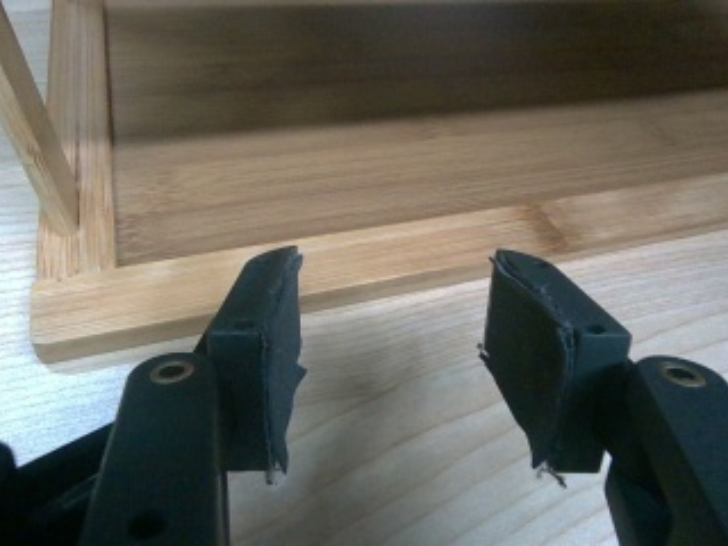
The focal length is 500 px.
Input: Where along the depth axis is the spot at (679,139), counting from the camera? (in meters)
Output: Depth: 0.221 meters.
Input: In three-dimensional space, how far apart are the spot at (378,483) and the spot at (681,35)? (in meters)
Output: It comes to 0.310 meters.
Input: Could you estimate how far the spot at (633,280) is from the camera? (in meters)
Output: Roughly 0.171 meters.
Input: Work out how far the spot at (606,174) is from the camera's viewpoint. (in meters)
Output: 0.198 meters or so.
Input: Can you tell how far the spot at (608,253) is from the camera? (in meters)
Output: I'd estimate 0.177 meters.
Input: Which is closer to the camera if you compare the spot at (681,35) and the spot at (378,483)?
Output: Looks like the spot at (378,483).
